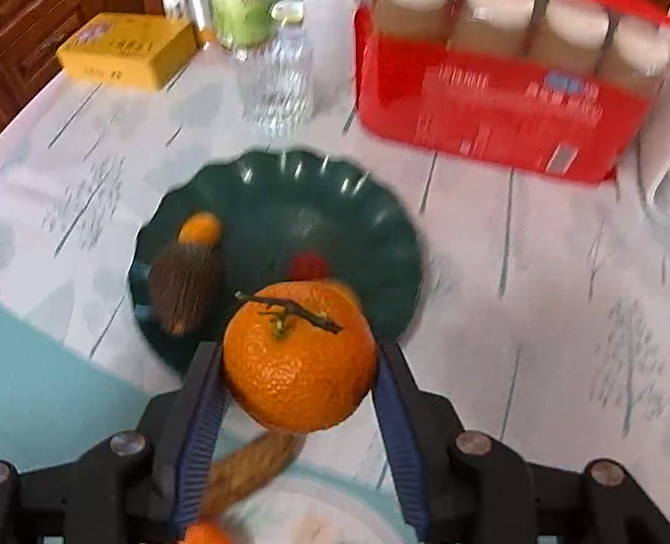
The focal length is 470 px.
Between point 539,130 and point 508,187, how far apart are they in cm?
7.3

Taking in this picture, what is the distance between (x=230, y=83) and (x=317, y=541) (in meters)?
0.496

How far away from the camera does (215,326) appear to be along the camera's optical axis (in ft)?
1.188

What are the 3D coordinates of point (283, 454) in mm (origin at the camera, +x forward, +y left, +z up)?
(300, 34, -126)

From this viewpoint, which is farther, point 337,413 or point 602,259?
point 602,259

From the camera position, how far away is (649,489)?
0.293 meters

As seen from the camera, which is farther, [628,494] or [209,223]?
[209,223]

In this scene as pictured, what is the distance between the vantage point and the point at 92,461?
0.070 meters

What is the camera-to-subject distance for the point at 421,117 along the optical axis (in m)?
0.418

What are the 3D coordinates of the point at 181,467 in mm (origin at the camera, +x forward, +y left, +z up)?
(76, 27, -36)

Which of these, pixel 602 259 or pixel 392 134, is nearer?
pixel 602 259

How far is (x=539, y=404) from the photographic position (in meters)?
0.337

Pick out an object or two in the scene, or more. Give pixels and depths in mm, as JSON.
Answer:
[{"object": "glossy green plate", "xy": [373, 236], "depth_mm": 399}, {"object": "matt printed tablecloth", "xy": [563, 342], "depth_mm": 362}]

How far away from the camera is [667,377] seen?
339mm

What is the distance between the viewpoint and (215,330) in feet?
1.184

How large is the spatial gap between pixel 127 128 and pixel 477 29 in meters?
0.397

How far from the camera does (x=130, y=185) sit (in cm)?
44.2

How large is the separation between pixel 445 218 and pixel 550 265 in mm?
110
